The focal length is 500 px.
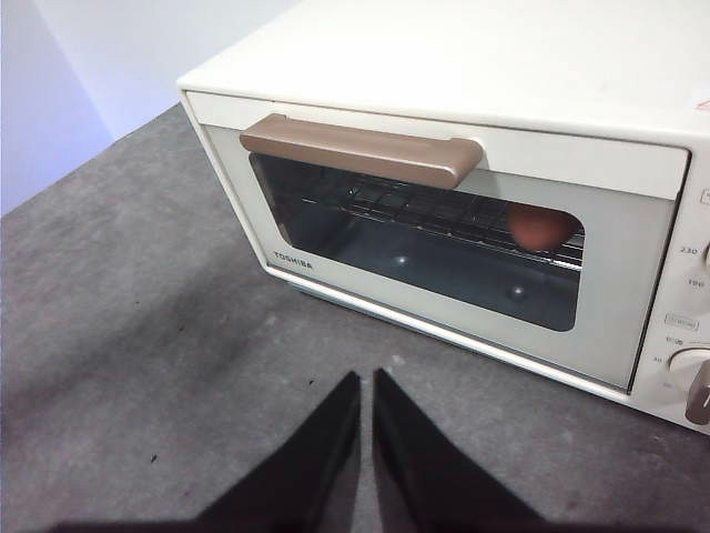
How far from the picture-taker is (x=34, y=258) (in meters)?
0.59

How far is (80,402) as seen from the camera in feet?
1.35

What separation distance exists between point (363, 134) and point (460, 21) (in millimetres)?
111

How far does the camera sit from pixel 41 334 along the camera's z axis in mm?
486

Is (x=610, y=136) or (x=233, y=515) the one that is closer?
(x=233, y=515)

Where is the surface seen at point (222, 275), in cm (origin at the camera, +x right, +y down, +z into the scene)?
(-14.0, 1.1, 49.6)

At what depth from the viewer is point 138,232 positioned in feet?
1.92

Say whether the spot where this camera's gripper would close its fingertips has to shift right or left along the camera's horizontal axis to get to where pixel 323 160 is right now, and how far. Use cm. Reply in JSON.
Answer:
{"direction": "left", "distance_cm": 2.2}

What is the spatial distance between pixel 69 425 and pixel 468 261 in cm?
34.2

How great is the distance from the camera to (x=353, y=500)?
0.343 ft

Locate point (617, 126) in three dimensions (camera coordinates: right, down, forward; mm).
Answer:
(95, -52, 189)

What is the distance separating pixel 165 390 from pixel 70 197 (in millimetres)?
418

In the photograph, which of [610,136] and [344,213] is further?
[344,213]

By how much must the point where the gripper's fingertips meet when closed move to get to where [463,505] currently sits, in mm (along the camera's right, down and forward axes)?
(12, 3, -55)

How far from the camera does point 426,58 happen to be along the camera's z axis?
27.2cm

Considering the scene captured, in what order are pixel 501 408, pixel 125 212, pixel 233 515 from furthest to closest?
pixel 125 212, pixel 501 408, pixel 233 515

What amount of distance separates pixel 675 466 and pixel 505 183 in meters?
0.20

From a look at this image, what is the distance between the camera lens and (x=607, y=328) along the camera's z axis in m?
0.26

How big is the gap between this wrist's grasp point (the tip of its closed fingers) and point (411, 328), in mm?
271

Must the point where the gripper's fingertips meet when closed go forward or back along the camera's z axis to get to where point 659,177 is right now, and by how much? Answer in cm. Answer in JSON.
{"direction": "forward", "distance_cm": 6.7}

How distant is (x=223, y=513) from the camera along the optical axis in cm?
6.7

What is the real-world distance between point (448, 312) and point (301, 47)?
0.654 feet

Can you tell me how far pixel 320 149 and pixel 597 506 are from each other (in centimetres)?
24.7

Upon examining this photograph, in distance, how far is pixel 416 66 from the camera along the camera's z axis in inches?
10.53

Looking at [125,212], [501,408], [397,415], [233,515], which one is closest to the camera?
[233,515]

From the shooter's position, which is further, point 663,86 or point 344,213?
point 344,213

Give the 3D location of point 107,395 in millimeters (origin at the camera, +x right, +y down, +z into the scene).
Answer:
(-210, 107, 412)
